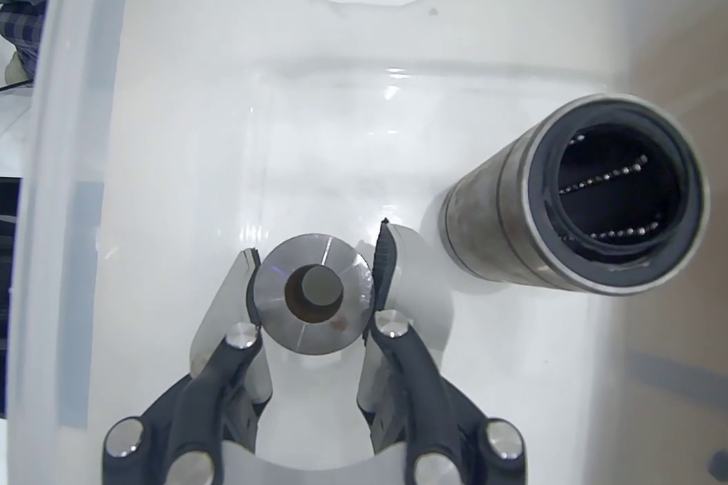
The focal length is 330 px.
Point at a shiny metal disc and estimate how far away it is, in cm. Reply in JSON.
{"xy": [312, 288], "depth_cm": 9.9}
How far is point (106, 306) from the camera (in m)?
0.16
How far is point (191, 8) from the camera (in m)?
0.16
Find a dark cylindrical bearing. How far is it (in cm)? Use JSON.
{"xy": [596, 200], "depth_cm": 9.2}
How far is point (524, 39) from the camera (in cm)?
14.9
